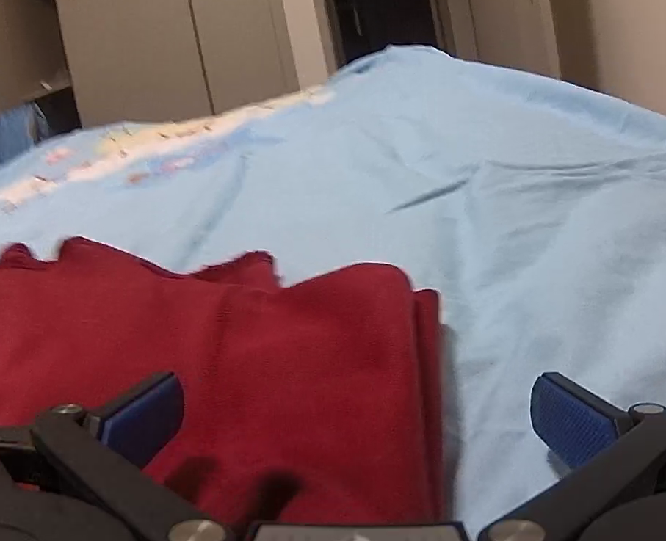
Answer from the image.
Q: Quick check: how far is point 245,37 from point 276,73, in meters? Leave out the unit.
A: 0.26
Q: Quick check: how far is point 446,34 from point 118,34, in meters? Leave out the unit.
A: 2.47
Q: Quick check: how far is point 41,84 from point 142,9, in meters? Leave out the unit.
A: 0.99
Q: Okay, point 41,84 versus point 637,150: which one's closer to the camera?
A: point 637,150
